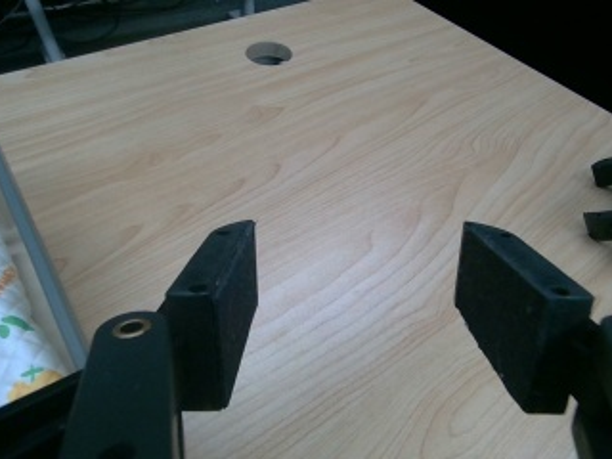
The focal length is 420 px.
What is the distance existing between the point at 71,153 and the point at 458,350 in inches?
12.54

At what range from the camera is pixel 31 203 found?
0.979ft

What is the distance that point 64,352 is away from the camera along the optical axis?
0.21 m

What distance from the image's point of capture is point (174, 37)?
0.45 metres

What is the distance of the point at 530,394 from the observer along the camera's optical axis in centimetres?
7.3

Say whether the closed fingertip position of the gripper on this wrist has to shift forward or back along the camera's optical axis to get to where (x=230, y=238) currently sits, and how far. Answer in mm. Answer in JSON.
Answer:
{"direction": "back", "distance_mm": 23}

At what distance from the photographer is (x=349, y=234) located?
0.987 feet

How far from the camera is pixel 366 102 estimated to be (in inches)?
15.89

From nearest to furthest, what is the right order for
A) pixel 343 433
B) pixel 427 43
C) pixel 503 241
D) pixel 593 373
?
pixel 593 373 < pixel 503 241 < pixel 343 433 < pixel 427 43

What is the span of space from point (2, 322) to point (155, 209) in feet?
0.40

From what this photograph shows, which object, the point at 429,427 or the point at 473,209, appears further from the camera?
the point at 473,209

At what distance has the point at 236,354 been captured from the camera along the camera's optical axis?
8.2 centimetres

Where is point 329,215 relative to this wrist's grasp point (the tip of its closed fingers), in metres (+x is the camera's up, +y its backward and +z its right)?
(0.018, -0.198, 0.005)

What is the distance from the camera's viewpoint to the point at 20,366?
192mm

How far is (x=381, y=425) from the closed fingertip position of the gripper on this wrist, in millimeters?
149

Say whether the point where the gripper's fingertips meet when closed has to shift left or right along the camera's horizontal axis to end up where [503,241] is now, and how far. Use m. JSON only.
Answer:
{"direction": "right", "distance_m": 0.029}

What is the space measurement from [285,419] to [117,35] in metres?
1.84

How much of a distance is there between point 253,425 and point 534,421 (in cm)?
15.6

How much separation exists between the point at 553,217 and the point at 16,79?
48.4 centimetres

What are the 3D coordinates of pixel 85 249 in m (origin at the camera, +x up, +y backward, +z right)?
(-0.013, -0.277, -0.146)

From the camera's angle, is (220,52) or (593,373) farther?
(220,52)

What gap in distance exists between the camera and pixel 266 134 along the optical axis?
0.36 m

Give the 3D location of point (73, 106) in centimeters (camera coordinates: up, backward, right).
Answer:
(10.8, -36.7, -20.3)

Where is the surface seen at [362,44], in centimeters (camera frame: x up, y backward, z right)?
(21.2, -47.3, 6.5)

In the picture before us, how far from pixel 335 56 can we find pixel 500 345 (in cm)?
42.8

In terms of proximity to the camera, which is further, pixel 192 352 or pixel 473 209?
pixel 473 209

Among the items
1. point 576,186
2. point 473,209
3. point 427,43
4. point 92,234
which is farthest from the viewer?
point 427,43
